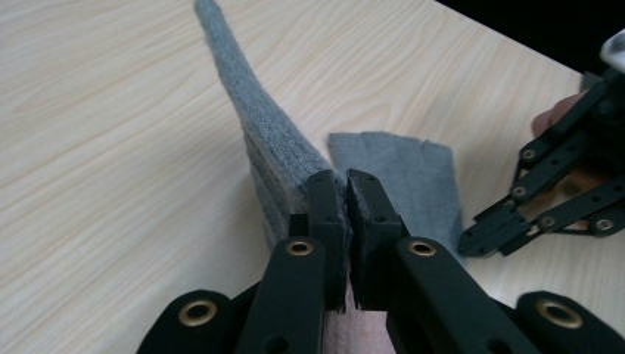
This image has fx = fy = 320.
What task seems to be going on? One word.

Folding

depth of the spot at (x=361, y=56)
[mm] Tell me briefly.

Close to 306 millimeters.

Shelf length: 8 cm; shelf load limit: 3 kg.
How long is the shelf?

8 cm

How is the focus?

The image is a little soft and grainy, but the main shapes are clear.

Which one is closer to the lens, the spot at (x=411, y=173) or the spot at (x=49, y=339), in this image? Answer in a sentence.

Pretty sure it's the spot at (x=49, y=339).

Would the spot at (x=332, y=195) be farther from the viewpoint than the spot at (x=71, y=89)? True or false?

false

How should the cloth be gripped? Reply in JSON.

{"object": "cloth", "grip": "pinch firmly between the jaws", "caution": "avoid pulling hard or stretching it"}

